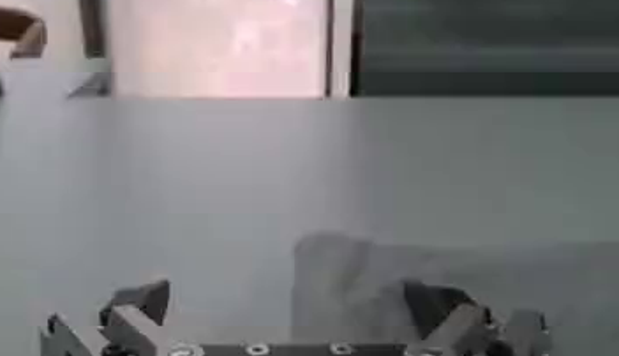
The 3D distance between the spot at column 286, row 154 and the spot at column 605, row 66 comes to 902 millimeters.
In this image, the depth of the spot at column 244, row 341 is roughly 256 millimeters.
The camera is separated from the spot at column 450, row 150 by 476 millimeters.
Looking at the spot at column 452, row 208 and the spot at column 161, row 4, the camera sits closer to the spot at column 452, row 208.
